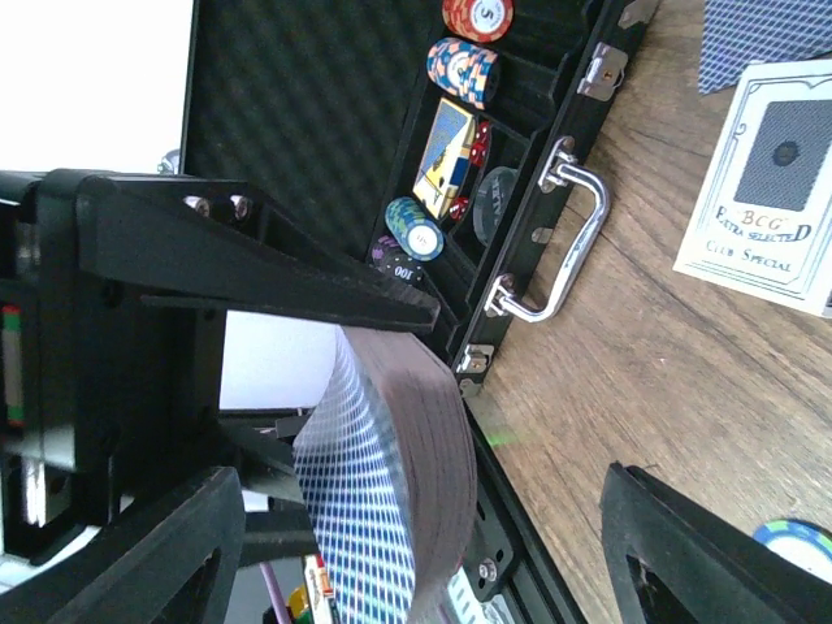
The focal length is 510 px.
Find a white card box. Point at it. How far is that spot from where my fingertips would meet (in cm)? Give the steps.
Where the fingertips would meet: pixel (421, 495), depth: about 9.5 cm
White card box: pixel (758, 234), depth: about 20.3 cm
Ahead = object depth - fingertip depth = 20.3 - 9.5 = 10.8 cm
Right of the fingertips: about 13.8 cm
Down from the fingertips: about -6.6 cm
Distance = sqrt(ahead^2 + right^2 + down^2) = sqrt(10.8^2 + 13.8^2 + (-6.6)^2) = 18.7 cm
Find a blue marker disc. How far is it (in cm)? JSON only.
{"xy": [796, 540], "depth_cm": 19.8}
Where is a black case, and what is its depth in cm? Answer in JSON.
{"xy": [313, 98], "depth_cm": 47.5}
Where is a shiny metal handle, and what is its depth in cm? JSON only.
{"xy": [562, 169], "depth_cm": 30.4}
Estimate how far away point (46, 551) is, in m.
0.131
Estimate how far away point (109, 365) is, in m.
0.124
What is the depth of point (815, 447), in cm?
19.7
